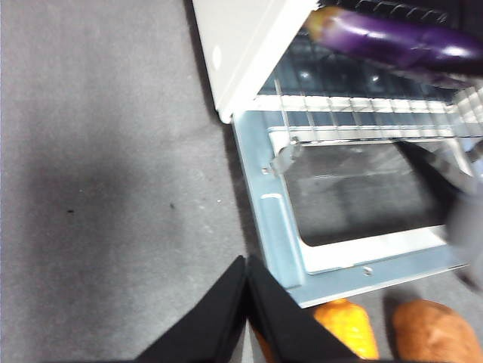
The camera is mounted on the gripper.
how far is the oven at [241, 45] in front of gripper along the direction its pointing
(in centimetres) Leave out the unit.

15.7

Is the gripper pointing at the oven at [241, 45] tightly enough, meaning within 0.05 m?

Nope.

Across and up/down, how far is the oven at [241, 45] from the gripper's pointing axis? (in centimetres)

left by 0.5 / up by 7.6

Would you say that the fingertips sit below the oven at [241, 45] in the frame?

Yep.

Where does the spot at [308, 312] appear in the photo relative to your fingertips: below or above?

Below.

